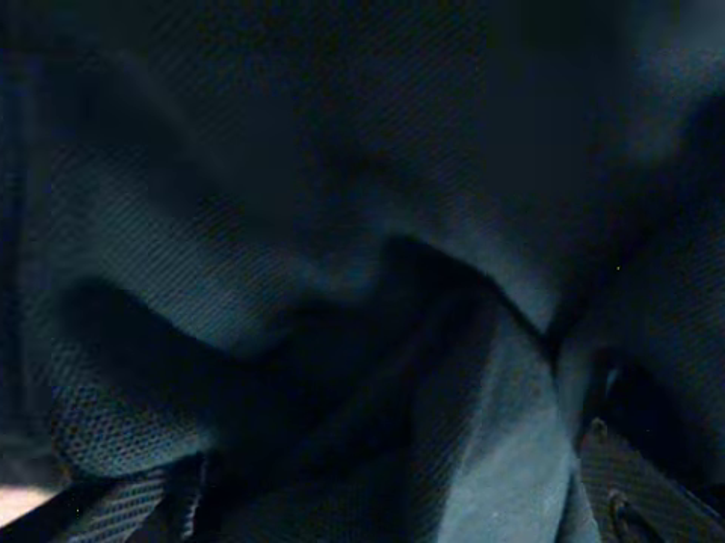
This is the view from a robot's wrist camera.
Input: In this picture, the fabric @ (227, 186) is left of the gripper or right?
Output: Pretty sure it's left.
